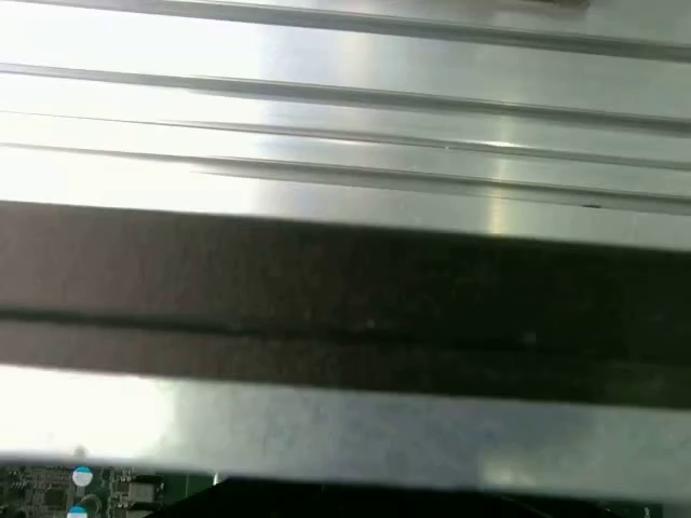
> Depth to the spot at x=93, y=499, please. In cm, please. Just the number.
16.9
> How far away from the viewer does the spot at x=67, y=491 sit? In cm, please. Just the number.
17.0
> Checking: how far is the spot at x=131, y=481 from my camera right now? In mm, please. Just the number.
168
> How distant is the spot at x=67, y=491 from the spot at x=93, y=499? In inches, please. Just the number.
0.4
